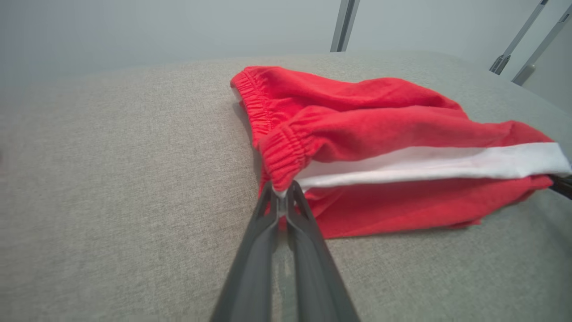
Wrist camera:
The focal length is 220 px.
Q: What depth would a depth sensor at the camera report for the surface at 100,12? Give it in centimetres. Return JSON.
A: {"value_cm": 45.4}
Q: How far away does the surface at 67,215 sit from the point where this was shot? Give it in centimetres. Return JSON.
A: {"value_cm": 13.7}
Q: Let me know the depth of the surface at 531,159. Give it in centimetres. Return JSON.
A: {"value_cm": 16.0}
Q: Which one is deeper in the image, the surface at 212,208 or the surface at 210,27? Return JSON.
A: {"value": "surface at 210,27"}
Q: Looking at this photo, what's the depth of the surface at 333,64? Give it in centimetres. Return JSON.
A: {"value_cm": 36.2}
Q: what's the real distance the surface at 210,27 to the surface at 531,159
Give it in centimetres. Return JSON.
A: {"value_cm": 65.9}
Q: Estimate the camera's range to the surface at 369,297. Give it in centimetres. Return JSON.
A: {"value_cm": 13.3}
